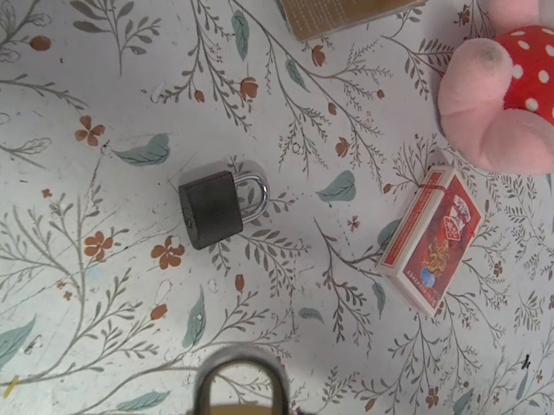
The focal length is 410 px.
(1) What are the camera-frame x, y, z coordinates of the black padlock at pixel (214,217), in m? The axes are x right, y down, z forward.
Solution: (-0.013, 0.007, 0.213)
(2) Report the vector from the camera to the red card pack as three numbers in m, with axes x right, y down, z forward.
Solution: (0.146, 0.014, 0.300)
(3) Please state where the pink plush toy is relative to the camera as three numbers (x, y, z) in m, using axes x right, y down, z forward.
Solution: (0.193, -0.069, 0.268)
